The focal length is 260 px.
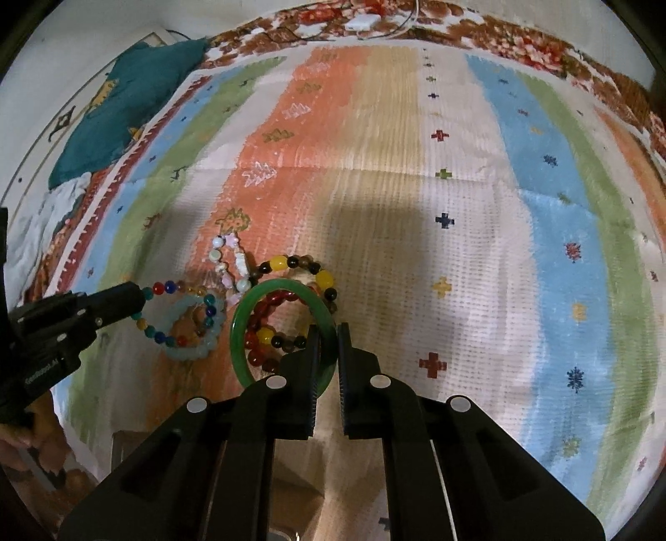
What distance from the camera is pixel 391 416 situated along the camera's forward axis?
64 mm

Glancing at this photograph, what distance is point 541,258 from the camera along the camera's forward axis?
0.164m

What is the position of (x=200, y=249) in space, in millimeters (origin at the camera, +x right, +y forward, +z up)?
(-130, 230, 23)

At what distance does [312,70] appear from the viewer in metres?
0.354

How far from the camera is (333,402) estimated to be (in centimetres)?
15.8

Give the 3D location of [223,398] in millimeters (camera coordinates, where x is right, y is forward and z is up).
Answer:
(-85, 171, -98)

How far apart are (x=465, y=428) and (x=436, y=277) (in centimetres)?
13.8

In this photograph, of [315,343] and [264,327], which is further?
[264,327]

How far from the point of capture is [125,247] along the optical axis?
262mm

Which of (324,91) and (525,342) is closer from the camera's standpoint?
(525,342)

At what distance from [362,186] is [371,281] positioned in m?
0.093

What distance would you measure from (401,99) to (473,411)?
35.6 centimetres

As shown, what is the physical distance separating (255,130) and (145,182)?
8.09 inches

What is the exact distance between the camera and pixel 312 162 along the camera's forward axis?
0.821 feet

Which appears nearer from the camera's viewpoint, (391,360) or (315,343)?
(315,343)

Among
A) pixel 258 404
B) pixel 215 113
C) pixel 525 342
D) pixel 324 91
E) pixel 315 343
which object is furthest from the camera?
pixel 215 113

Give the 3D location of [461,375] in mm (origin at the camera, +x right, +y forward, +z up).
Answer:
(88, 148, -70)

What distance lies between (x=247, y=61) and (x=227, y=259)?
59.5cm

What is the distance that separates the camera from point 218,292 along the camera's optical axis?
0.208 metres

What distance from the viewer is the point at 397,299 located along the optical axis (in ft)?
0.592

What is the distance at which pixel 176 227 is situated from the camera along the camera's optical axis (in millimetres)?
251

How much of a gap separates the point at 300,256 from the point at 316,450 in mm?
148

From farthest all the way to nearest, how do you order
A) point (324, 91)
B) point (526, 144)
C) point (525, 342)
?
point (324, 91), point (526, 144), point (525, 342)
